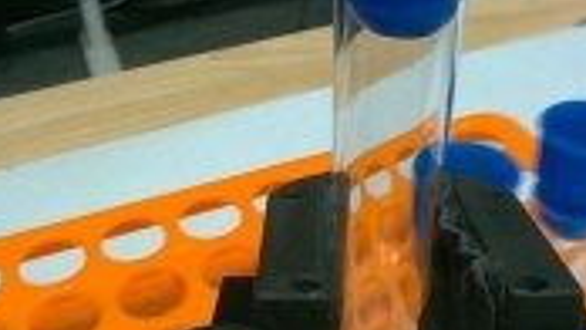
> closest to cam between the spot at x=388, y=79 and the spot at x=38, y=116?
the spot at x=388, y=79
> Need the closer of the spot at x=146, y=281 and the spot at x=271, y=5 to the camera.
the spot at x=146, y=281
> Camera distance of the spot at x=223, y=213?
23.0 centimeters
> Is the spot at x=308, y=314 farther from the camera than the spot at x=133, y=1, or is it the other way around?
the spot at x=133, y=1
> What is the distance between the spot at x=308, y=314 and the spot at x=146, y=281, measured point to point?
12.8 centimeters
